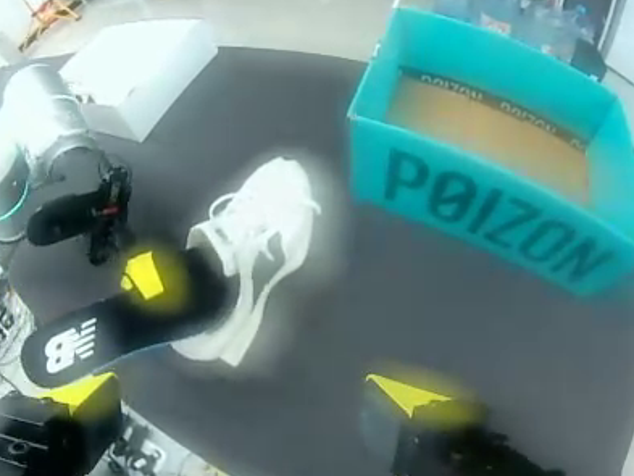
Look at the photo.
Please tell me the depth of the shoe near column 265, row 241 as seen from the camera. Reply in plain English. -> The shoe near column 265, row 241 sits 38 centimeters from the camera.
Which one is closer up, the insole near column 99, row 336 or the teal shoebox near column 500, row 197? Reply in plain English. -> The nearer to the camera, of the insole near column 99, row 336 and the teal shoebox near column 500, row 197, is the insole.
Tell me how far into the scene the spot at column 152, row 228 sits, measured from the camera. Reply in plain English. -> Seen from the camera, the spot at column 152, row 228 lies at a depth of 49 centimeters.
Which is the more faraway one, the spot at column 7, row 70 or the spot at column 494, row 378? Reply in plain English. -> As for the spot at column 7, row 70 and the spot at column 494, row 378, the farther away is the spot at column 7, row 70.
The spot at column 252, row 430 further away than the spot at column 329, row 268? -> no
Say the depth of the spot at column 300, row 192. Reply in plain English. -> The picture puts the spot at column 300, row 192 at a depth of 43 centimeters.
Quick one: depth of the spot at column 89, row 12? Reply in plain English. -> The z-distance from the camera to the spot at column 89, row 12 is 288 centimeters.
